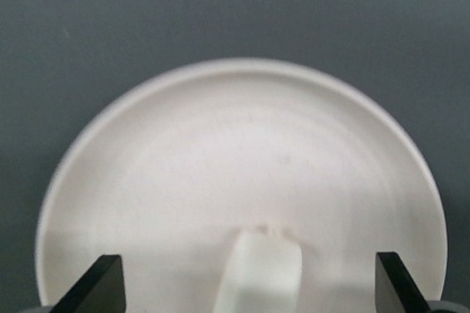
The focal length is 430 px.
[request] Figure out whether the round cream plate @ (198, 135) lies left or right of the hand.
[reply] left
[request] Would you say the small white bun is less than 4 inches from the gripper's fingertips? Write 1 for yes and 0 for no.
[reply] 1
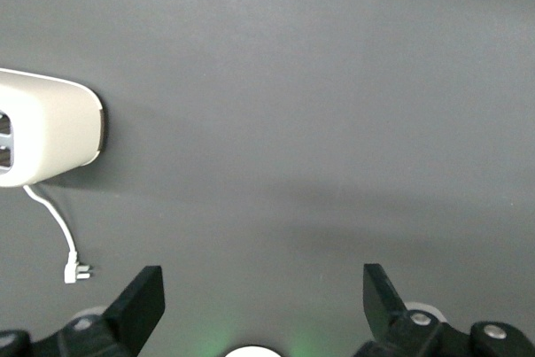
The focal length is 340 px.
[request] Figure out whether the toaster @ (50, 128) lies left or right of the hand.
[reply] left
